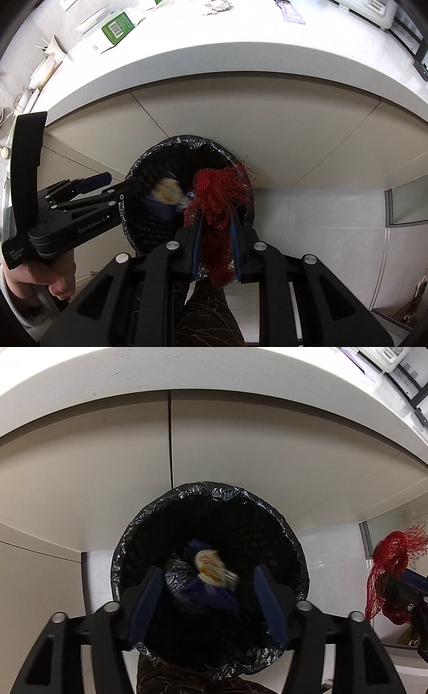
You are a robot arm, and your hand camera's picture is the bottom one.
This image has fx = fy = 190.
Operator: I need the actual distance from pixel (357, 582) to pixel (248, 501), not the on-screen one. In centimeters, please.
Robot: 122.9 cm
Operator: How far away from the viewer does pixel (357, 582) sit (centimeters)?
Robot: 98.1 cm
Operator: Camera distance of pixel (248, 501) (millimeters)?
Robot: 283 mm
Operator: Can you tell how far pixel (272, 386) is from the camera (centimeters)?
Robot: 10.5 cm
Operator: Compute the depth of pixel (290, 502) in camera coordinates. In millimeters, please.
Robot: 411 mm
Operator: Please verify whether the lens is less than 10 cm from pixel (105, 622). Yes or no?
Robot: Yes
